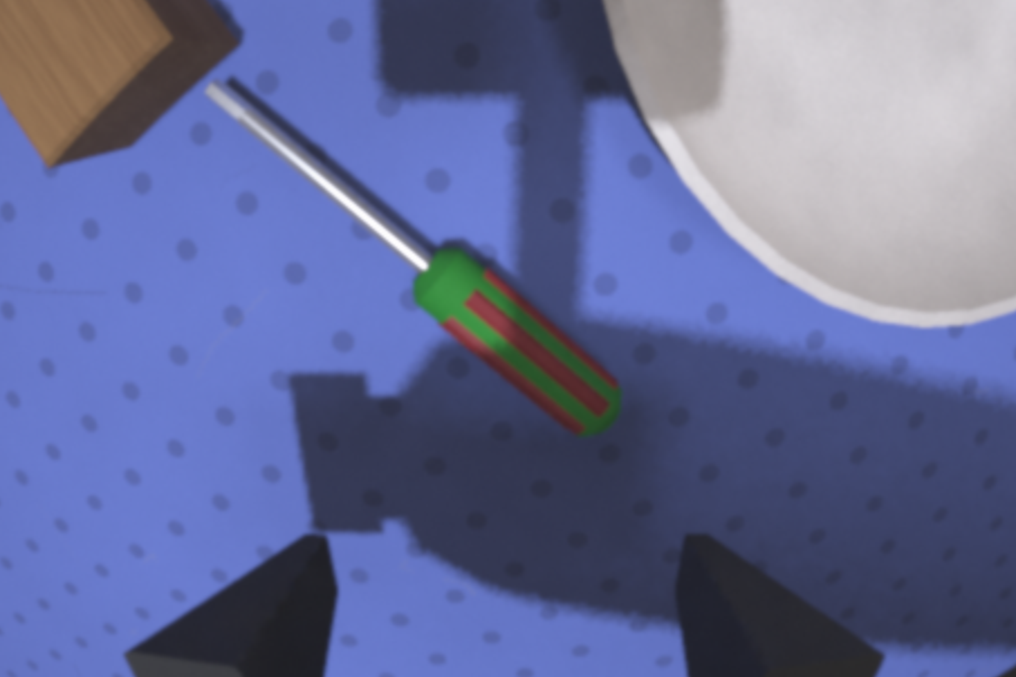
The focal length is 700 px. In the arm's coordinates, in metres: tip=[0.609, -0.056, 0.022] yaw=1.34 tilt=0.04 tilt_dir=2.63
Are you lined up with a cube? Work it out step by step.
Cube: pixel (95, 36)
Spot straight below the gripper: (505, 457)
Error right in the image ≈ -0.071 m
Error up in the image ≈ 0.104 m
Image right, in the arm's axes = (cos(yaw), sin(yaw)) = (cos(1.34), sin(1.34)) = (0.229, 0.973)
Image up, in the arm's axes = (-sin(yaw), cos(yaw)) = (-0.973, 0.229)
Move = error right × image right + error up × image up = -0.071 × (0.229, 0.973) + 0.104 × (-0.973, 0.229) = (-0.117, -0.045) m
Target = tip + move = (0.609, -0.056) + (-0.117, -0.045) = (0.492, -0.101) m
Length of the move = √((-0.117)² + (-0.045)²) = 0.125 m
Lined up (within 0.02 m)? 0.125 ≥ 0.02, so no
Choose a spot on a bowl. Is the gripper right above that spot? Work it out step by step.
Bowl: pixel (893, 41)
Spot straight below the gripper: (505, 457)
Error right in the image ≈ 0.089 m
Error up in the image ≈ 0.104 m
Image right, in the arm's axes = (cos(yaw), sin(yaw)) = (cos(1.34), sin(1.34)) = (0.229, 0.973)
Image up, in the arm's axes = (-sin(yaw), cos(yaw)) = (-0.973, 0.229)
Move = error right × image right + error up × image up = 0.089 × (0.229, 0.973) + 0.104 × (-0.973, 0.229) = (-0.081, 0.110) m
Target = tip + move = (0.609, -0.056) + (-0.081, 0.110) = (0.528, 0.054) m
Length of the move = √((-0.081)² + 0.110²) = 0.137 m
Lined up (within 0.02 m)? 0.137 ≥ 0.02, so no
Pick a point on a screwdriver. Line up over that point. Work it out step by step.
Screwdriver: pixel (465, 297)
Spot straight below the gripper: (505, 457)
Error right in the image ≈ -0.007 m
Error up in the image ≈ 0.047 m
Image right, in the arm's axes = (cos(yaw), sin(yaw)) = (cos(1.34), sin(1.34)) = (0.229, 0.973)
Image up, in the arm's axes = (-sin(yaw), cos(yaw)) = (-0.973, 0.229)
Move = error right × image right + error up × image up = -0.007 × (0.229, 0.973) + 0.047 × (-0.973, 0.229) = (-0.047, 0.004) m
Target = tip + move = (0.609, -0.056) + (-0.047, 0.004) = (0.562, -0.052) m
Length of the move = √((-0.047)² + 0.004²) = 0.047 m
Already lined up (within 0.02 m)? 0.047 ≥ 0.02, so no
